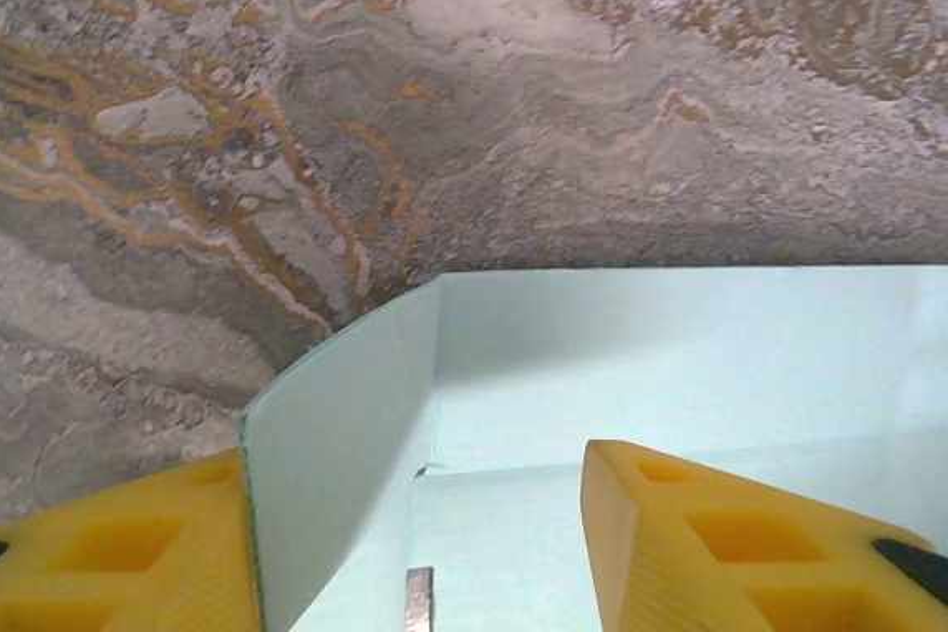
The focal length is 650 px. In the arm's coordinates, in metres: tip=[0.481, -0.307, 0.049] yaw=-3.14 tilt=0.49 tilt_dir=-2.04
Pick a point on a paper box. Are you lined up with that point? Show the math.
Paper box: at (420, 445)
Going straight down, the gripper lands at: (410, 441)
Offset right in the picture ≈ 0.003 m
Offset up in the picture ≈ -0.002 m
Picture right, in the arm's axes = (cos(yaw), sin(yaw)) = (cos(-3.14), sin(-3.14)) = (-1.000, -0.002)
Picture up, in the arm's axes = (-sin(yaw), cos(yaw)) = (0.002, -1.000)
Move = offset right × picture right + offset up × picture up = 0.003 × (-1.000, -0.002) + (-0.002) × (0.002, -1.000) = (-0.003, 0.002) m
Target = tip + move = (0.481, -0.307) + (-0.003, 0.002) = (0.478, -0.305) m
Distance to move = √((-0.003)² + 0.002²) = 0.004 m
Lined up (within 0.02 m)? 0.004 < 0.02, so yes
